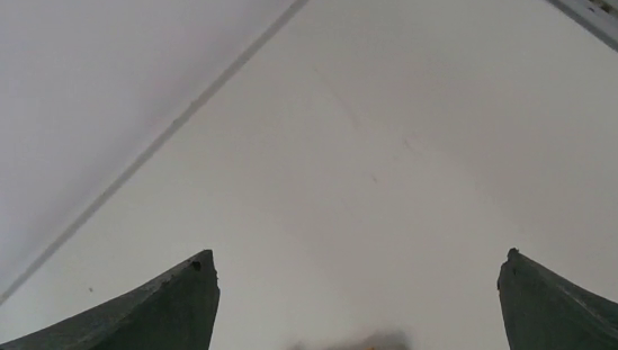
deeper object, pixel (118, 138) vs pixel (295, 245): Pixel (118, 138)
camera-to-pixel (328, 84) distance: 577 mm
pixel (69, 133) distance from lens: 647 mm
